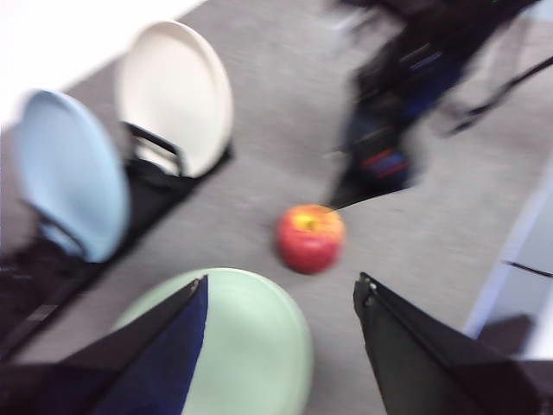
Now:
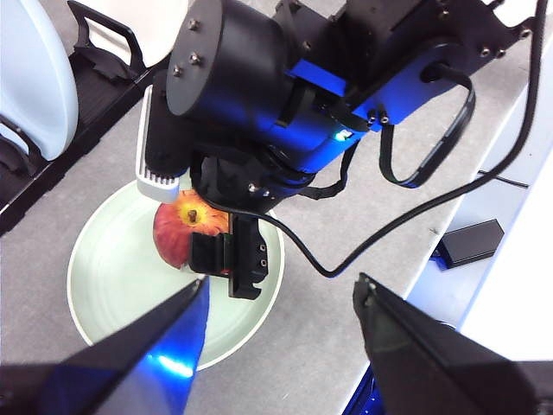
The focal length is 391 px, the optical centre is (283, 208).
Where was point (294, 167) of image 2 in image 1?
moved
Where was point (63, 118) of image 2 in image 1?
[114, 227]
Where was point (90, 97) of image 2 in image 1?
[138, 204]
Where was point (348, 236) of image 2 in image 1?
hidden
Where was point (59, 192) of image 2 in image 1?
[100, 292]
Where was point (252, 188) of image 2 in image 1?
moved
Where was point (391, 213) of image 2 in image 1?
hidden
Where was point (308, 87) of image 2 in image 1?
moved
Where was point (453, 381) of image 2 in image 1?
on the gripper
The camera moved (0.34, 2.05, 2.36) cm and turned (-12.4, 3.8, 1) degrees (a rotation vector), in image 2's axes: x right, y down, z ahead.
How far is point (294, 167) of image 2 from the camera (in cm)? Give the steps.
Match in image 1: it moved, so can't triangulate
Estimated depth ≈ 21.9 cm
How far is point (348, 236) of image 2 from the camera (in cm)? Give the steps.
Match in image 1: hidden, so can't triangulate
Estimated depth ≈ 39.0 cm
